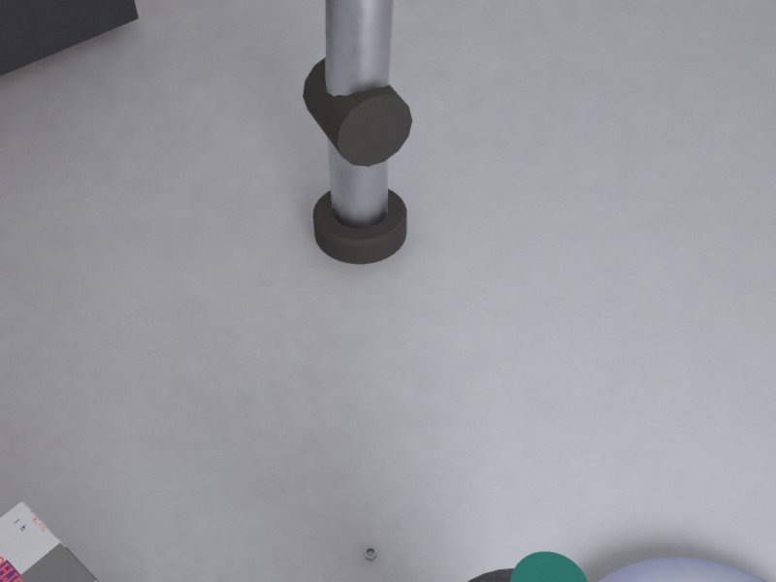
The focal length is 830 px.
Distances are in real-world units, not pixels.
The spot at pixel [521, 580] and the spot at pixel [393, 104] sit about 51 cm from each other.
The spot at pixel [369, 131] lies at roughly 75 cm from the camera.
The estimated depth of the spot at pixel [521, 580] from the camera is 31 cm.
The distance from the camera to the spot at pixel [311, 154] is 100 cm.
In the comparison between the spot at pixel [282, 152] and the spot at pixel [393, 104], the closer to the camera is the spot at pixel [393, 104].
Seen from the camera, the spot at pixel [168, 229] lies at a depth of 91 cm.
